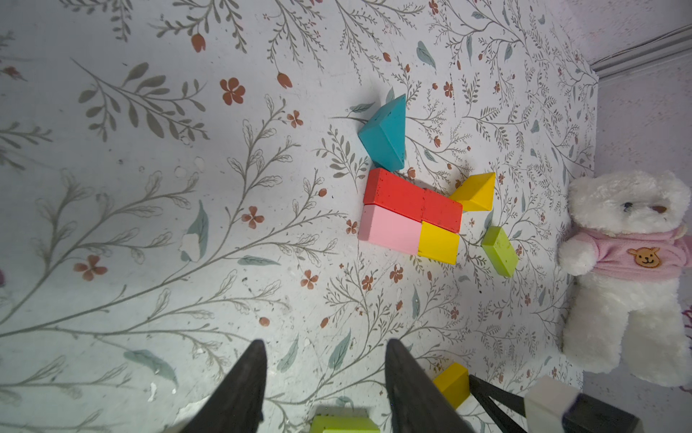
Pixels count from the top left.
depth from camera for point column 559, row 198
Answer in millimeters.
~423 mm
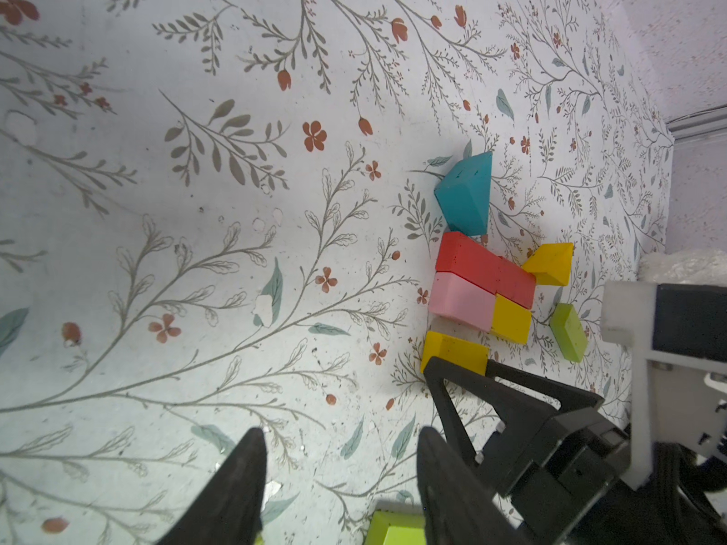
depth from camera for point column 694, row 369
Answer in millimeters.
~140 mm
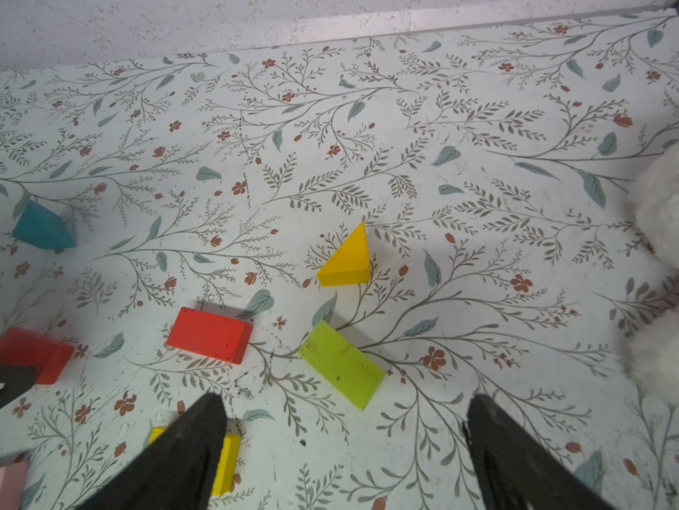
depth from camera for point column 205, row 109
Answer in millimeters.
~368 mm
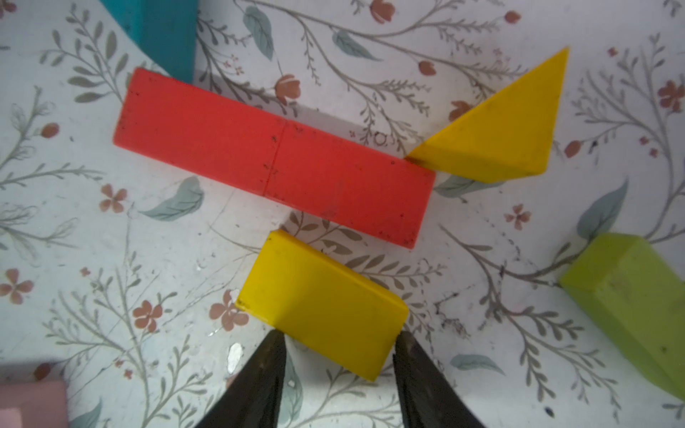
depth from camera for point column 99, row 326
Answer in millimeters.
~104 mm
